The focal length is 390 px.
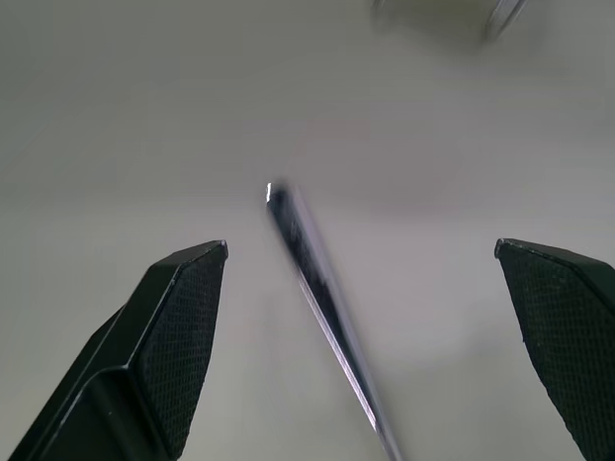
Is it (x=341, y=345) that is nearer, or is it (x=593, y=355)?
(x=593, y=355)

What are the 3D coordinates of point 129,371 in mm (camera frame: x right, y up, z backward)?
(-26, -20, -56)

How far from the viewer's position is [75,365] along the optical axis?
0.056m

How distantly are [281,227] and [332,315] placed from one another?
0.037 meters

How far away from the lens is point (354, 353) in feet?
0.456

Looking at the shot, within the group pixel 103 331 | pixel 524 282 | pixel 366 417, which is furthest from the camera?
pixel 366 417

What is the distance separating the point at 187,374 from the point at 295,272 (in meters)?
0.072

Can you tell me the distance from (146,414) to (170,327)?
14mm

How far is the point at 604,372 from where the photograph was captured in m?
0.065

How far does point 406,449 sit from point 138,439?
0.103m

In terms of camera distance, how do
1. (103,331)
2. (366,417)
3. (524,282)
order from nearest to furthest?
(103,331)
(524,282)
(366,417)

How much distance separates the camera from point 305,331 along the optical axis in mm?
136

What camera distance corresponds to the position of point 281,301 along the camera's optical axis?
0.137 meters

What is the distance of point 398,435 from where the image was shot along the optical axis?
0.440 ft

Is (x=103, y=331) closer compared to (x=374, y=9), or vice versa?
(x=103, y=331)

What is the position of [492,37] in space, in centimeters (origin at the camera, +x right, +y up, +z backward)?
(8.3, 8.6, -17.4)

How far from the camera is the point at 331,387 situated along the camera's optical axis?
0.133 m

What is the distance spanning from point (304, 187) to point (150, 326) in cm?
9.7

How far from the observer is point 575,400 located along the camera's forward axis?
72mm

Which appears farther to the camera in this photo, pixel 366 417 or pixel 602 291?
pixel 366 417

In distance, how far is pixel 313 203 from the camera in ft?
0.491

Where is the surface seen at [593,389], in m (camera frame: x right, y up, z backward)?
(0.050, -0.028, -0.068)

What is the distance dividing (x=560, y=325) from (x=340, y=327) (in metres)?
0.076
